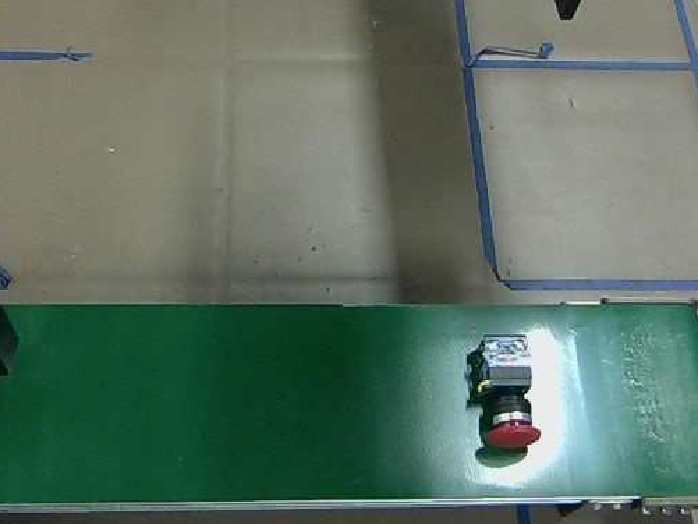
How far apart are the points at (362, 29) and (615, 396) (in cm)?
43.8
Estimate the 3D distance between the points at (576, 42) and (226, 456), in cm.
55.5
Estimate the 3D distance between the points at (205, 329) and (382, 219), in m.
0.21
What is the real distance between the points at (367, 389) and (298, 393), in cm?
5.3
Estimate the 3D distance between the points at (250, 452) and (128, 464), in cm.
8.9
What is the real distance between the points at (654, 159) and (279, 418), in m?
0.46
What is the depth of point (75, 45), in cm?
97.5
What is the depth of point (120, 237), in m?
0.87
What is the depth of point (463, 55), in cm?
98.6
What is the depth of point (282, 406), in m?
0.74
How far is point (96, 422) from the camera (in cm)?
72.3
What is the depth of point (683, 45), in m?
1.01
